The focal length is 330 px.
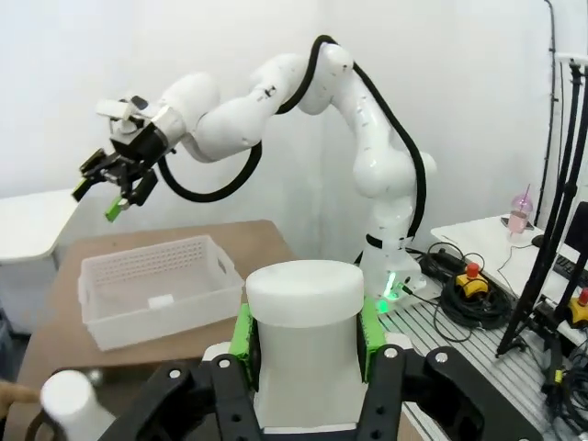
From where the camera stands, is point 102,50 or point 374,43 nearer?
point 102,50

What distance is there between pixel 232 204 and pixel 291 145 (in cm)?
38.3

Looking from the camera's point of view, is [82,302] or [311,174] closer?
[82,302]

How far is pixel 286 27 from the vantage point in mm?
1229

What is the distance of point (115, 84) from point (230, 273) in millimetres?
1033

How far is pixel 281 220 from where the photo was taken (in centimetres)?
164.5

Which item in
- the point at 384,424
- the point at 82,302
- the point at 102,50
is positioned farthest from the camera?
the point at 102,50

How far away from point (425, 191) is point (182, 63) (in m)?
1.038

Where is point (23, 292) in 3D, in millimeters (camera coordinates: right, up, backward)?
(-1448, -361, -1334)

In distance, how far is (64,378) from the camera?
0.232m

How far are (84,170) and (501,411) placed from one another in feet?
1.992

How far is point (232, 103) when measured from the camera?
22.02 inches

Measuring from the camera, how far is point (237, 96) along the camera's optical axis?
1.307 metres

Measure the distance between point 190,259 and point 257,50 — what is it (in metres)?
0.963

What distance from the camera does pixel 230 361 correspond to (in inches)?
4.11

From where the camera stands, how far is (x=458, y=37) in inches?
56.14

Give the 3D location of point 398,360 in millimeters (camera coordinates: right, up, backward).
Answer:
(34, -44, -99)

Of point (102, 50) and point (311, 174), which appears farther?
point (311, 174)

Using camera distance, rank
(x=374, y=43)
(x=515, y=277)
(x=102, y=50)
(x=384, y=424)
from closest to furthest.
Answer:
1. (x=384, y=424)
2. (x=515, y=277)
3. (x=102, y=50)
4. (x=374, y=43)

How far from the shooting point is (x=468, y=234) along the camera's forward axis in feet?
3.789

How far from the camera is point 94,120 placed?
3.809ft

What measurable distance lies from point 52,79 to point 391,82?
1.534 metres

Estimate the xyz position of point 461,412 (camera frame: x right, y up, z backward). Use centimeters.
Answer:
(5.0, -5.6, -7.9)
